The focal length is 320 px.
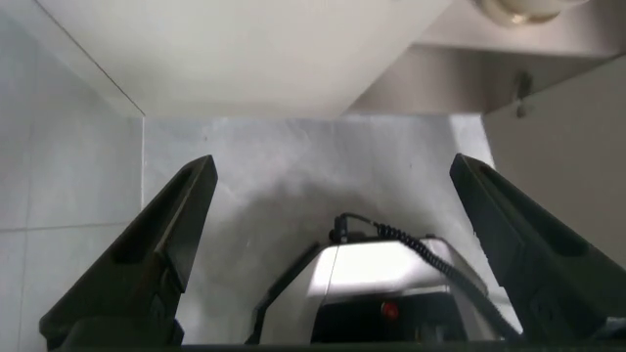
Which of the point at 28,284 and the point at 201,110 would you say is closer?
the point at 28,284

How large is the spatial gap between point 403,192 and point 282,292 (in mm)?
465

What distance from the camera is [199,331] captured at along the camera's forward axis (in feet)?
2.38

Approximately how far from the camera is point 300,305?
0.54 metres

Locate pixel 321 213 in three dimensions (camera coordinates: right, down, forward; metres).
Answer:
(0.028, 0.090, 0.812)

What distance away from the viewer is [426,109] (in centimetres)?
76.3

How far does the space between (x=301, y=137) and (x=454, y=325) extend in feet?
1.74

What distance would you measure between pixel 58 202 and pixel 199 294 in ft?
1.37

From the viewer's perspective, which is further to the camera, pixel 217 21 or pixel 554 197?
pixel 554 197

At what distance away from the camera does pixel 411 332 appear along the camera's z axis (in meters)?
0.56

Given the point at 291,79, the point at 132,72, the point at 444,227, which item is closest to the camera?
the point at 132,72

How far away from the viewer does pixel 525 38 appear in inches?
19.09

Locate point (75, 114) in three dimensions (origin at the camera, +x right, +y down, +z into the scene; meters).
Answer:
(-0.315, -0.085, 0.429)

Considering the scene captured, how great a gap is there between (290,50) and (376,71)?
0.15m

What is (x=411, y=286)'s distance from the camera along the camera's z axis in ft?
1.91

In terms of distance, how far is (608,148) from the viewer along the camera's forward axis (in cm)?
56.0

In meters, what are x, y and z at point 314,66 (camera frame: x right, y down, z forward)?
(0.006, -0.154, 0.443)

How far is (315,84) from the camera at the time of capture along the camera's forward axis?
1.670 feet

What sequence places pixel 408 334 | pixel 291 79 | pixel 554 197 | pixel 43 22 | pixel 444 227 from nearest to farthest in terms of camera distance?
pixel 43 22
pixel 291 79
pixel 408 334
pixel 554 197
pixel 444 227

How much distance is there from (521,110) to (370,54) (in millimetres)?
476

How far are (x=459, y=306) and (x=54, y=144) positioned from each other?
68.4cm

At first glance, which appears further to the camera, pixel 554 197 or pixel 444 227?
pixel 444 227

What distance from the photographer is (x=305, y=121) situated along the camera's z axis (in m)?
0.83
